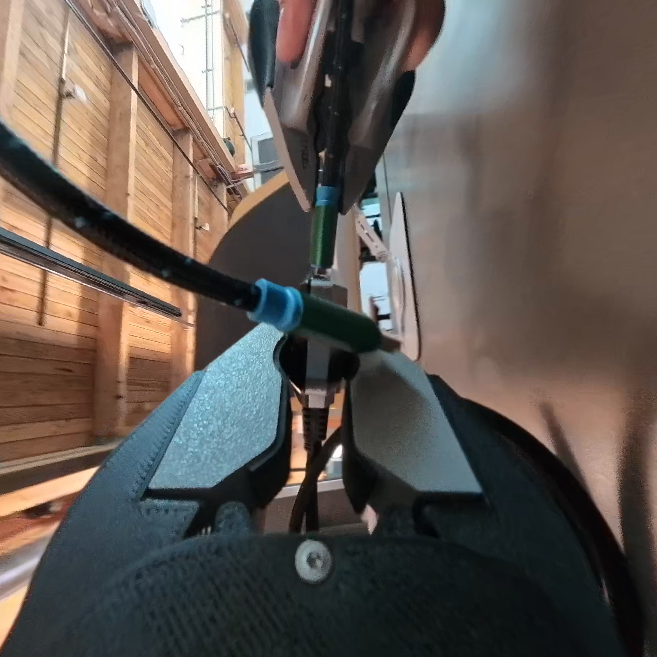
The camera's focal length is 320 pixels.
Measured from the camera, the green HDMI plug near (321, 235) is 12 centimeters away.
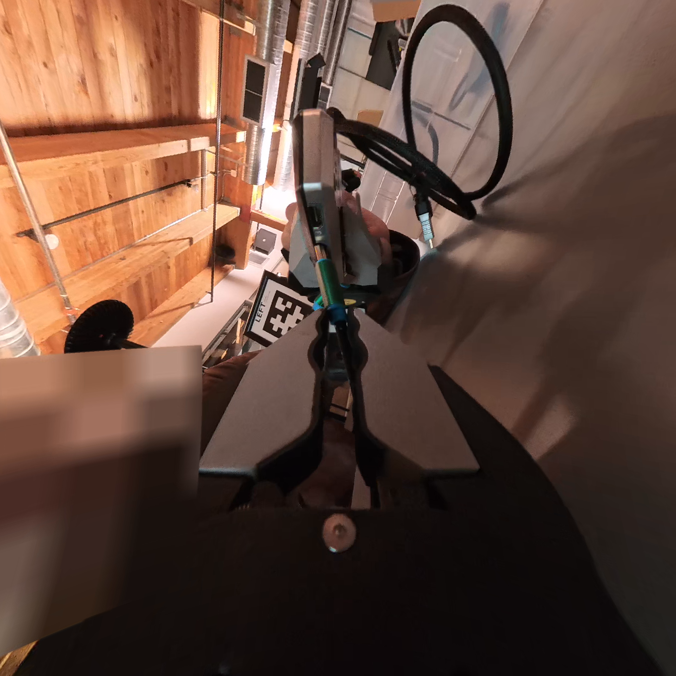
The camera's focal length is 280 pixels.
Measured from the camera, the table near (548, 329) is 11 centimeters away.
